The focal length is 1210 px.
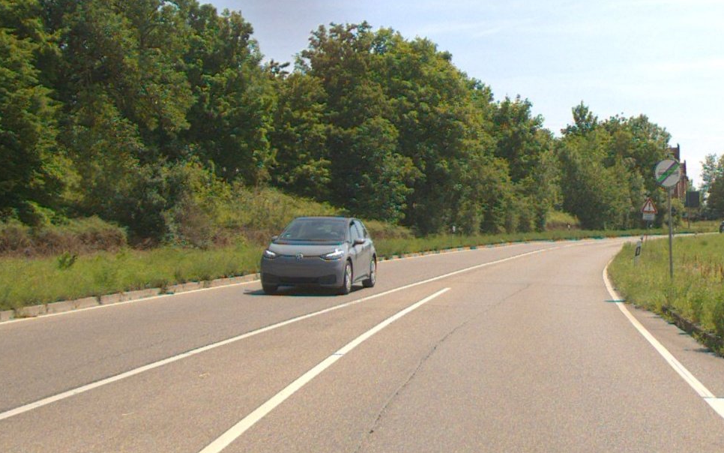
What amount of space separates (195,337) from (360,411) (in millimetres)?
6437

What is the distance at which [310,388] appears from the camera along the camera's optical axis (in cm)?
1116

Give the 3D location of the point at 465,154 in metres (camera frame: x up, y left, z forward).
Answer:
(4.41, -6.60, 76.83)

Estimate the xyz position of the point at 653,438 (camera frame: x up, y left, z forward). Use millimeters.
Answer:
(-1466, -2098, 8602)

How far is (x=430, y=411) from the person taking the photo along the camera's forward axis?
10.0 metres

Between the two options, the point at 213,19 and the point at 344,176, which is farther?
the point at 344,176

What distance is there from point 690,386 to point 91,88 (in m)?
34.3

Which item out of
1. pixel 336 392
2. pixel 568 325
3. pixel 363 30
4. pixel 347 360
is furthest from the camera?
pixel 363 30

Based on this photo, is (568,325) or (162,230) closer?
(568,325)

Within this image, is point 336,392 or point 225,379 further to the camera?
point 225,379

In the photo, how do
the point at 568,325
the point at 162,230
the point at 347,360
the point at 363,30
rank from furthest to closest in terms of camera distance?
the point at 363,30 → the point at 162,230 → the point at 568,325 → the point at 347,360

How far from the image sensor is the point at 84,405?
10.3 m

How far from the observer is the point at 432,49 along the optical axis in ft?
248

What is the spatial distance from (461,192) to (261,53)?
2371 centimetres

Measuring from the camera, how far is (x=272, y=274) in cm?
3157

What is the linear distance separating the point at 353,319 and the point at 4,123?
57.8 feet

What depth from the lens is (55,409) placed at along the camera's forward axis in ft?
33.0

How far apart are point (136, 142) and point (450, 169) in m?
27.1

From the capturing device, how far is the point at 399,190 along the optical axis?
67715 millimetres

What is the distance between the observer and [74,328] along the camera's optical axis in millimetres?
17472

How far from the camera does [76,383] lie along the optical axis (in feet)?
38.2

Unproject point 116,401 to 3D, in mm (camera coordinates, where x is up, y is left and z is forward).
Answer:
(-1400, 2048, 10496)

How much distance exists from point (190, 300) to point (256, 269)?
7320 millimetres
